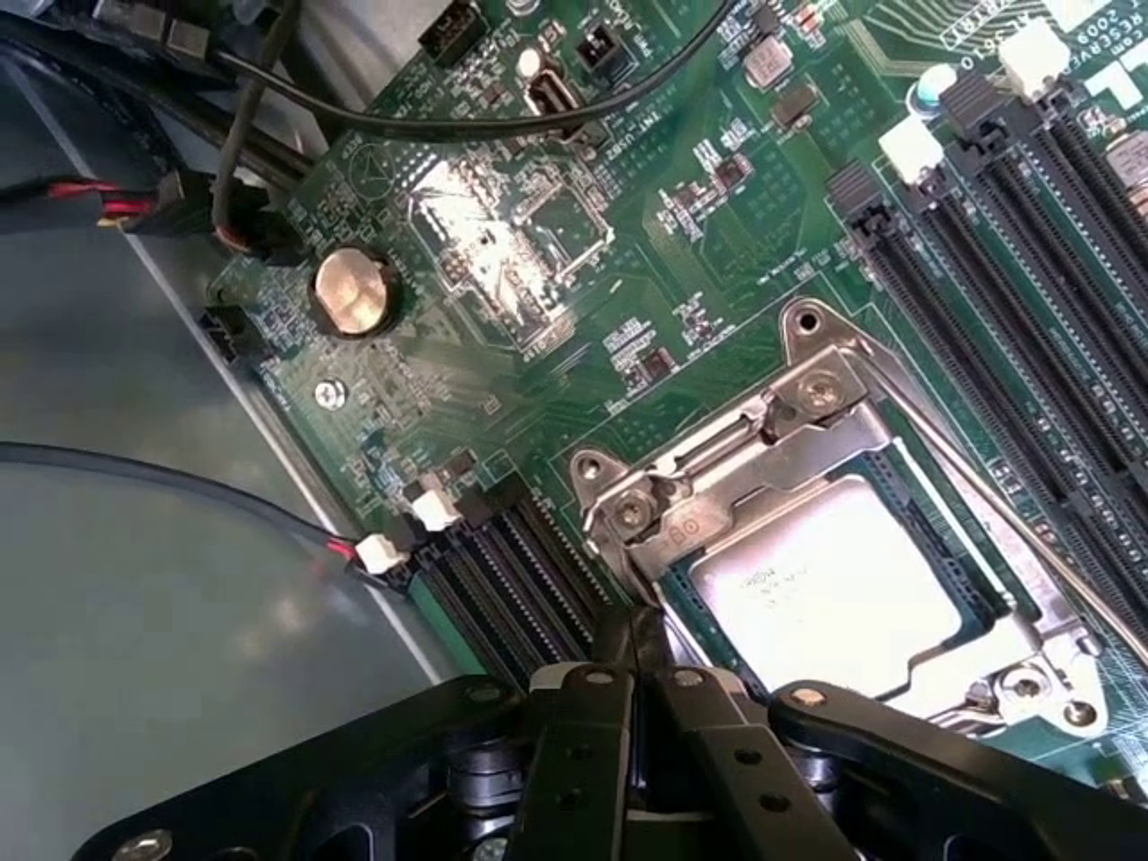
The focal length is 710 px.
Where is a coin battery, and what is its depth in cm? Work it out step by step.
Pixel: (352, 293)
Edge pixels: (332, 251), (380, 327)
Apparent size = sqrt((380 - 332)^2 + (327 - 251)^2) = 90 px
Actual size: about 2.1 cm
Distance from the camera = focal length * actual size / apparent size = 710 * 2.1 / 90 = 16.6 cm
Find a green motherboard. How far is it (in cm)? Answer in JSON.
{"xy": [540, 235], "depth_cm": 15.3}
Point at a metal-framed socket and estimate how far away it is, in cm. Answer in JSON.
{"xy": [716, 478], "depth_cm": 14.5}
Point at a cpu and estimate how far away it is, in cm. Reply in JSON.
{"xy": [840, 603], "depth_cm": 14.2}
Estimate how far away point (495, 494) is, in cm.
15.6
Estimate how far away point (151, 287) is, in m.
0.18
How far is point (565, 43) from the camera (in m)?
0.14
